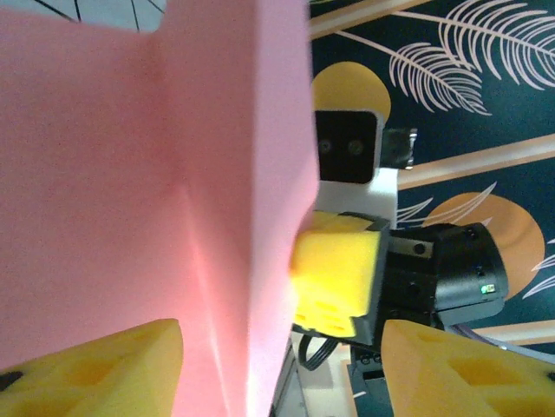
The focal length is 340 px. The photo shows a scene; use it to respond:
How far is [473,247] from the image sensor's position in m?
0.235

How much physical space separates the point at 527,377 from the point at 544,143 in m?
0.734

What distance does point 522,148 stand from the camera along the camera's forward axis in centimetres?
63.5

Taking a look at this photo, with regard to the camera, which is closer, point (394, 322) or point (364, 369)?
point (394, 322)

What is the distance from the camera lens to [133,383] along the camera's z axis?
0.065 m

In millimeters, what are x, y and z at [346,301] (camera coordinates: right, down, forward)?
(26, 33, 125)

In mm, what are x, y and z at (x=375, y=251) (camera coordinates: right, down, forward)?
(38, 15, 130)

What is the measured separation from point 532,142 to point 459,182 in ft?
0.464

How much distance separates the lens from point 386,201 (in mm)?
204

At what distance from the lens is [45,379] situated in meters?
0.062

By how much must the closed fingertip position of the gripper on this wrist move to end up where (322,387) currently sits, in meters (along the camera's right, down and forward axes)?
(0.102, 0.360, 0.670)

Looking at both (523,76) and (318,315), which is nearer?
(318,315)

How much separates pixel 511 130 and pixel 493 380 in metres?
0.719

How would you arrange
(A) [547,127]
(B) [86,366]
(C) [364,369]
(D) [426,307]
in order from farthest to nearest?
(A) [547,127]
(C) [364,369]
(D) [426,307]
(B) [86,366]

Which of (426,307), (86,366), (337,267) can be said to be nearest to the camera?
(86,366)

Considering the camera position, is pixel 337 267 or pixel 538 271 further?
pixel 538 271

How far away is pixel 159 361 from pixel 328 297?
0.223ft

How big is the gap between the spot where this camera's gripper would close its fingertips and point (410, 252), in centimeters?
12.3

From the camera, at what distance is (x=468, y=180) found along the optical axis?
664mm

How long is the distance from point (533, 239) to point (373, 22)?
20.58 inches

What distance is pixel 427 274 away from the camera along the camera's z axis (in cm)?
18.0

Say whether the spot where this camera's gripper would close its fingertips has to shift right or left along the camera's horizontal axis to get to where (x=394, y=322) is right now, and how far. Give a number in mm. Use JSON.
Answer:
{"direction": "right", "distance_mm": 29}

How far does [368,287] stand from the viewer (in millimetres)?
127

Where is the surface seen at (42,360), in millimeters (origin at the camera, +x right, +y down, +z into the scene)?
(-47, 30, 68)

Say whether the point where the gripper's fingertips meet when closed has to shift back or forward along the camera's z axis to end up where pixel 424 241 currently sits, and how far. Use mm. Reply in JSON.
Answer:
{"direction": "forward", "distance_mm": 97}

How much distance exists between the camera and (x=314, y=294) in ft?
0.429

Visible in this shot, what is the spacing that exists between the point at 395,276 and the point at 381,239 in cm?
5.9
